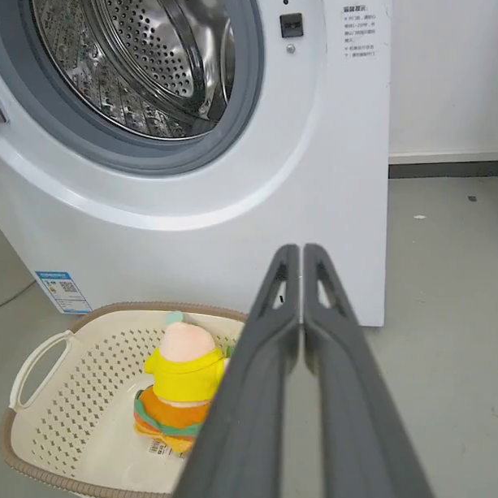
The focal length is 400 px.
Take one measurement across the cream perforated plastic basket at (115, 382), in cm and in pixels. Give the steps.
Actual span ≈ 24.4 cm
Edge pixels: (69, 491), (150, 303)
Apparent span = √((150 − 69)² + (491 − 303)²) = 205 px
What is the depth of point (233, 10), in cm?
39.7
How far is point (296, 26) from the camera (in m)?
0.399
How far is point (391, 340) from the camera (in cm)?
65.6
